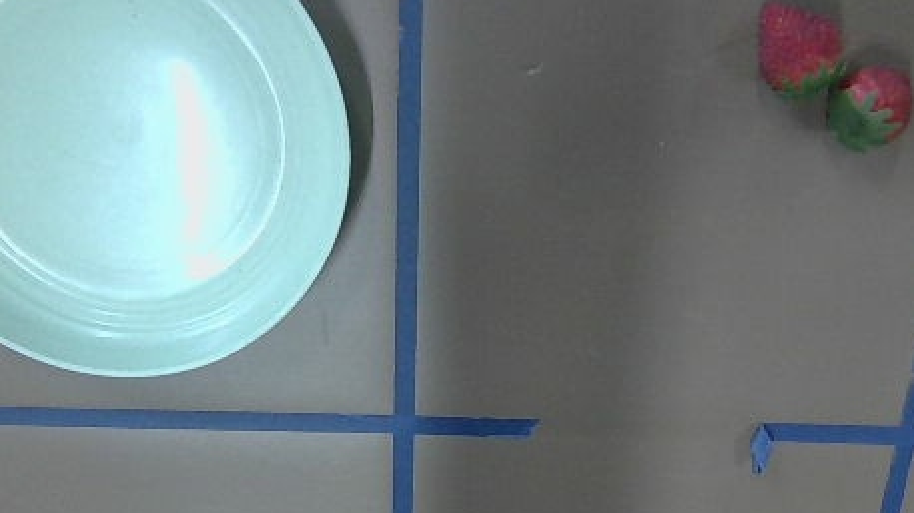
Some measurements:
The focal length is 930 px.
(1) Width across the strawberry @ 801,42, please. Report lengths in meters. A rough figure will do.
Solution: 0.03 meters
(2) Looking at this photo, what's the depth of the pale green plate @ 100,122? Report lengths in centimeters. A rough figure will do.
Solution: 39 centimeters
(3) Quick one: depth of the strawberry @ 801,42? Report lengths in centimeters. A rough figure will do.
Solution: 36 centimeters
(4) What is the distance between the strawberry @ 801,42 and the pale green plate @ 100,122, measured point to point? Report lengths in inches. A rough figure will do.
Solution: 11 inches
